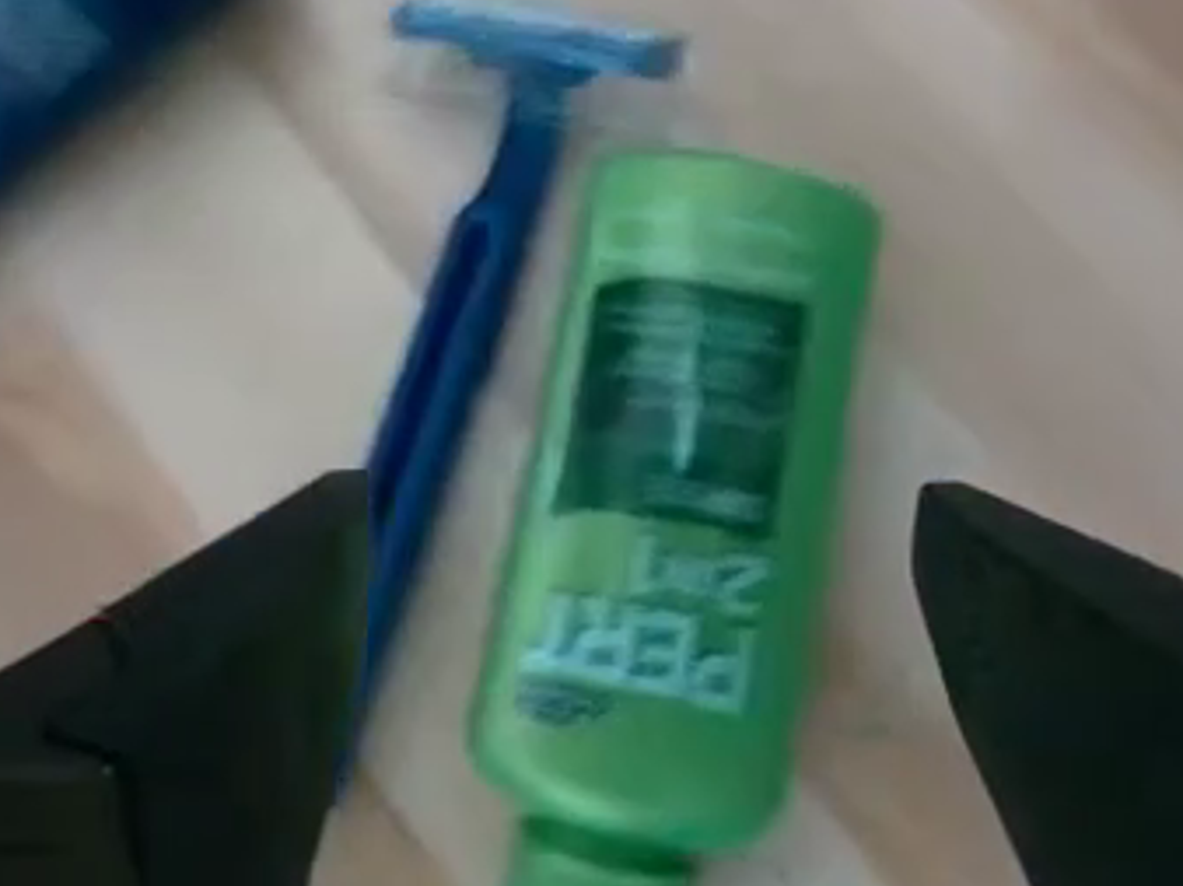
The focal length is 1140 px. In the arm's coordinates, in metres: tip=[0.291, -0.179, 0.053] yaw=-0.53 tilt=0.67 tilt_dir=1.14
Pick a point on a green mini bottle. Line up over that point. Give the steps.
Green mini bottle: at (673, 509)
Where the gripper would land: (648, 551)
Error right in the picture ≈ 0.003 m
Error up in the picture ≈ 0.004 m
Picture right, in the arm's axes = (cos(yaw), sin(yaw)) = (cos(-0.53), sin(-0.53)) = (0.863, -0.506)
Picture up, in the arm's axes = (-sin(yaw), cos(yaw)) = (0.506, 0.863)
Move = error right × picture right + error up × picture up = 0.003 × (0.863, -0.506) + 0.004 × (0.506, 0.863) = (0.005, 0.002) m
Target = tip + move = (0.291, -0.179) + (0.005, 0.002) = (0.296, -0.177) m
Length of the move = √(0.005² + 0.002²) = 0.005 m
Lined up before the move (within 0.02 m)? 0.005 < 0.02, so yes
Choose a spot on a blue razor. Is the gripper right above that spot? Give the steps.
Blue razor: at (470, 316)
Where the gripper would land: (648, 551)
Error right in the picture ≈ -0.023 m
Error up in the picture ≈ 0.034 m
Picture right, in the arm's axes = (cos(yaw), sin(yaw)) = (cos(-0.53), sin(-0.53)) = (0.863, -0.506)
Picture up, in the arm's axes = (-sin(yaw), cos(yaw)) = (0.506, 0.863)
Move = error right × picture right + error up × picture up = -0.023 × (0.863, -0.506) + 0.034 × (0.506, 0.863) = (-0.003, 0.041) m
Target = tip + move = (0.291, -0.179) + (-0.003, 0.041) = (0.288, -0.138) m
Length of the move = √((-0.003)² + 0.041²) = 0.041 m
Lined up (within 0.02 m)? 0.041 ≥ 0.02, so no
